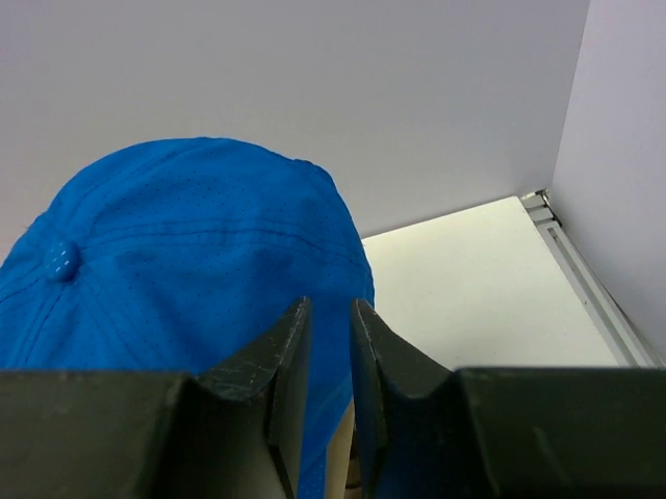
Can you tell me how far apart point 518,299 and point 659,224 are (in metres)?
0.187

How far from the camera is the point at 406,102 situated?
1.702 feet

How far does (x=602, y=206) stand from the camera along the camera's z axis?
53.6cm

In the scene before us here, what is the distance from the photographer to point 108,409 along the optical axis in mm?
32

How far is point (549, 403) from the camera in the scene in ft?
0.104

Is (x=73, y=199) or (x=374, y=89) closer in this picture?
(x=73, y=199)

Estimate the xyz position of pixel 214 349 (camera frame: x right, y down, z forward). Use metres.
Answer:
(-0.039, 0.034, 0.136)

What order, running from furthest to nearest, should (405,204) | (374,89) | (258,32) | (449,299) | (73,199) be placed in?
1. (405,204)
2. (449,299)
3. (374,89)
4. (258,32)
5. (73,199)

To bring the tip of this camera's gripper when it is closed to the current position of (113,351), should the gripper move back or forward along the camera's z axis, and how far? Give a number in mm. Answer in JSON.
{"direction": "back", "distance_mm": 20}

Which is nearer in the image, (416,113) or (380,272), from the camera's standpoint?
(416,113)

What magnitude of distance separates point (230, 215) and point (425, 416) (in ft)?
0.407

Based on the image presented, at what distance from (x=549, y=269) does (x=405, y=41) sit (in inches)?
14.59

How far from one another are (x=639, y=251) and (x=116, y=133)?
65.2cm

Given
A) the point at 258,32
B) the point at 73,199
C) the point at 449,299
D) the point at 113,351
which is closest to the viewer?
the point at 113,351

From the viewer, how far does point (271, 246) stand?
15.2 cm

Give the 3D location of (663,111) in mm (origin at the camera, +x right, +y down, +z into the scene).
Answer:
(322, -132, 393)

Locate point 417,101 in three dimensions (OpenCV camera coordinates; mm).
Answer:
(111, -187, 519)

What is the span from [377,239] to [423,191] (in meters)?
0.111

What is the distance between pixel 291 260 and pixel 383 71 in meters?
0.399

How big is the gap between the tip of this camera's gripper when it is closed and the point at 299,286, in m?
0.012

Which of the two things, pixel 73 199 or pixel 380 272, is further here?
pixel 380 272

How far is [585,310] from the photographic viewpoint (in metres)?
0.534

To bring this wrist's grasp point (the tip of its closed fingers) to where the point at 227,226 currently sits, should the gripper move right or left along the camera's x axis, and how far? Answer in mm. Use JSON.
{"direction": "left", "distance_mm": 35}

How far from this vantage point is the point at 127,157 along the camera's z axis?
168 mm

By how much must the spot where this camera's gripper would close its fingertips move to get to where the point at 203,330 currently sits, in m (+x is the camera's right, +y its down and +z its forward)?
(-0.040, 0.009, -0.012)

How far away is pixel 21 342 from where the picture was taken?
0.445 ft

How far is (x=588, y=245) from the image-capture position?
1.950ft
